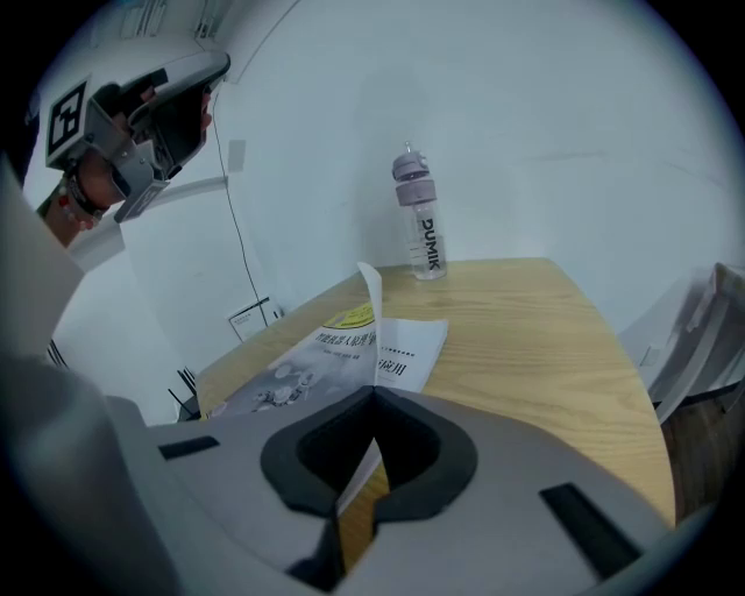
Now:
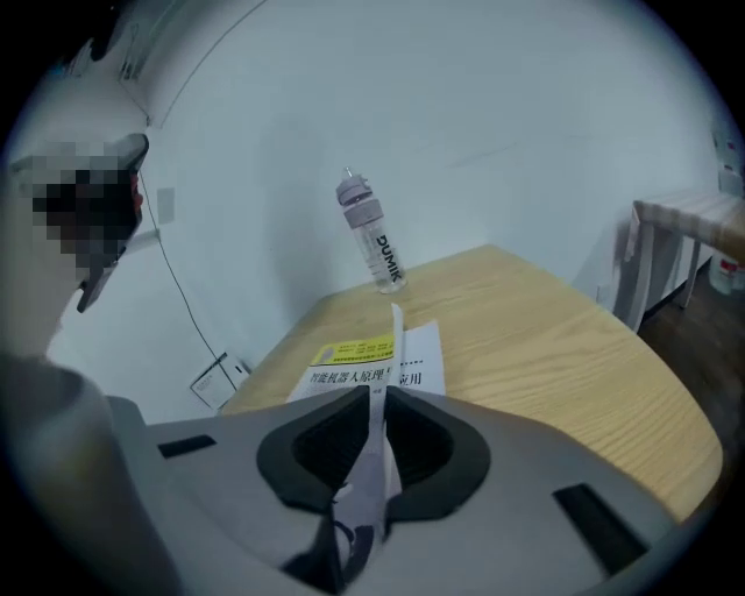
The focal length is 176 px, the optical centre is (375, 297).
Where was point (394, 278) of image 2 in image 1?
[431, 266]
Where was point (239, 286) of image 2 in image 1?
[291, 241]
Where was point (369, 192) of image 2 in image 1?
[425, 171]
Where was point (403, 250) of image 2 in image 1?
[452, 240]
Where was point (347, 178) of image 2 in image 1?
[405, 153]
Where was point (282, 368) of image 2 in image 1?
[303, 321]
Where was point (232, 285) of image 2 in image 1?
[286, 239]
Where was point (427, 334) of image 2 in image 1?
[432, 331]
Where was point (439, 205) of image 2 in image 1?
[502, 201]
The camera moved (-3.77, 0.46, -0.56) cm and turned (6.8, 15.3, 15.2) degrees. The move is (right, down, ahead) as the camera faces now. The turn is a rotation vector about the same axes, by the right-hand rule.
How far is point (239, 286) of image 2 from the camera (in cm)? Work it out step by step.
Match in image 1: (291, 241)
Lens distortion: too large to triangulate
Depth ≈ 69.8 cm
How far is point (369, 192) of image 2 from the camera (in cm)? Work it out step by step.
Match in image 1: (425, 171)
Lens distortion: too large to triangulate
Depth ≈ 34.8 cm
